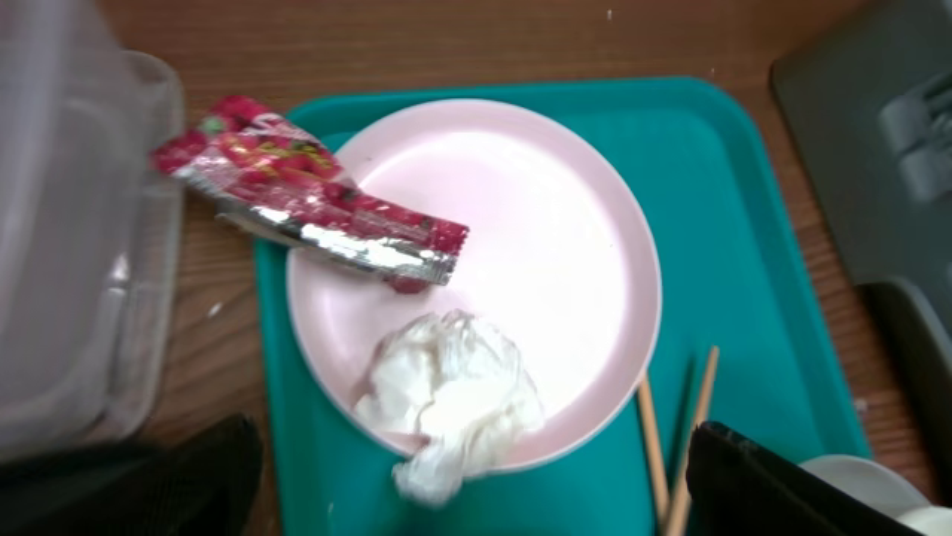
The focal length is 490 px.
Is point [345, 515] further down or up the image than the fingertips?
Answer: down
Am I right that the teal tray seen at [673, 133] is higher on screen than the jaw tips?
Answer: yes
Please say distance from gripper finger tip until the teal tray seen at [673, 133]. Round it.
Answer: 28cm
